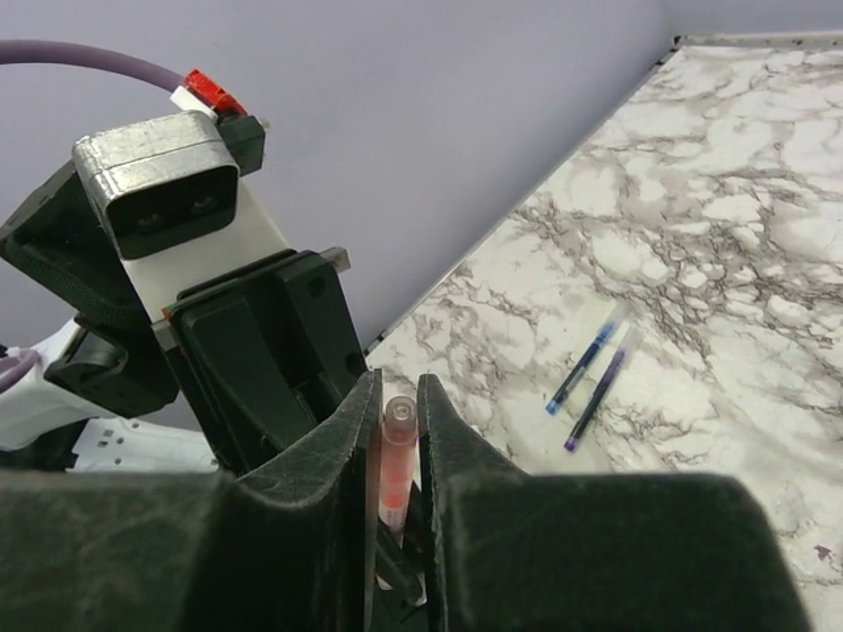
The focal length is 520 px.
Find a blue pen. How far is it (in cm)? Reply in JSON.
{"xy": [619, 312], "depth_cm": 55.0}
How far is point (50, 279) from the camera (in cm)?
22.5
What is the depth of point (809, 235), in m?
0.48
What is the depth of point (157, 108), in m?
0.53
